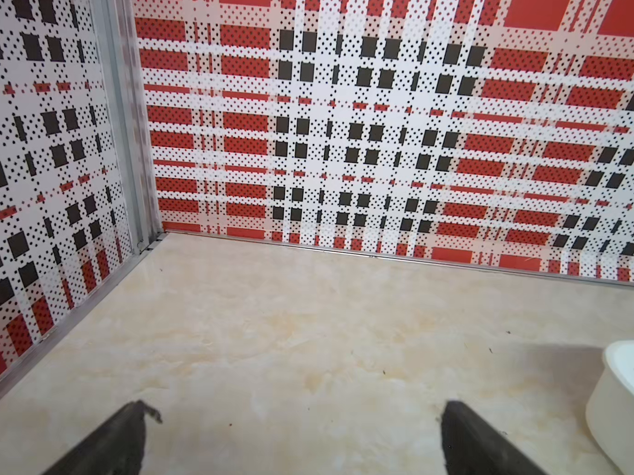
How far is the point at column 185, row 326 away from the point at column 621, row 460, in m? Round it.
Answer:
0.37
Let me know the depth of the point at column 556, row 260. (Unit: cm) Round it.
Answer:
54
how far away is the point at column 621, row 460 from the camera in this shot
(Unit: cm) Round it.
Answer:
24
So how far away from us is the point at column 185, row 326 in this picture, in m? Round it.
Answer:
0.31
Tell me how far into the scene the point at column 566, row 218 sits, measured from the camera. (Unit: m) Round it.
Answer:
0.52
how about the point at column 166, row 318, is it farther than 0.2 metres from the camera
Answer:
Yes.
